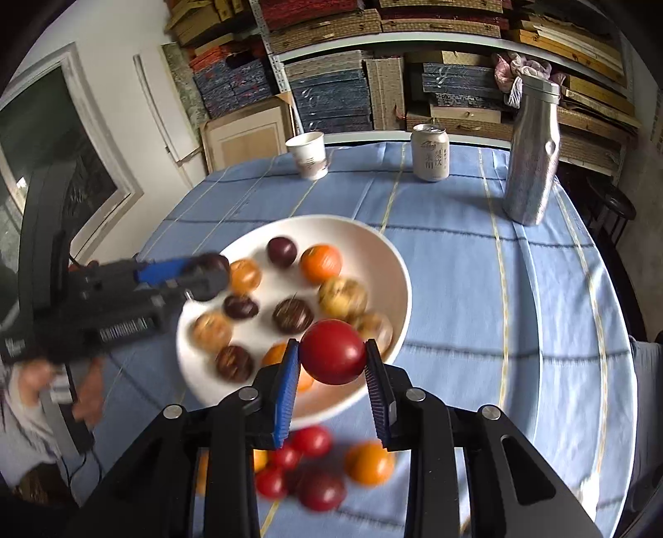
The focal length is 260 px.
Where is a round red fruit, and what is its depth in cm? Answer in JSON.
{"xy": [332, 351], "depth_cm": 11.1}
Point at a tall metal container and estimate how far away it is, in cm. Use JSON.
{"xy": [526, 191], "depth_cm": 25.5}
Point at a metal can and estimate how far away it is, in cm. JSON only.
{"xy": [429, 140], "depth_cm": 32.7}
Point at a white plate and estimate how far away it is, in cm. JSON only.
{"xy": [371, 260], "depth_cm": 27.6}
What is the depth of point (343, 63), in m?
0.875
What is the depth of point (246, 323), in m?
0.272
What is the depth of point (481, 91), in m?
0.751
